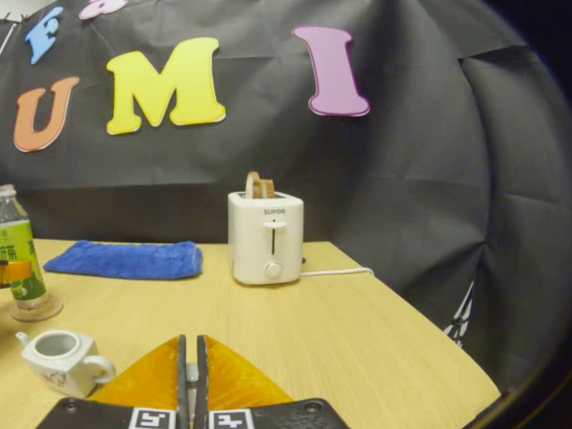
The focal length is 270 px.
pixel (163, 70) distance from viewpoint: 58.6 centimeters.
more distant of pixel (111, 216) / pixel (386, 303): Pixel (111, 216).
nearer the camera, pixel (349, 289) or pixel (316, 183): Pixel (349, 289).
pixel (368, 163) camera range: 64.5 centimeters.
pixel (381, 248) to pixel (349, 289) straight line: 28.3 centimeters.
3D distance between pixel (111, 216) and pixel (163, 70): 51.3 centimeters.
pixel (381, 248) observed depth: 68.5 centimeters.
range pixel (368, 163) to pixel (386, 303): 39.8 centimeters.
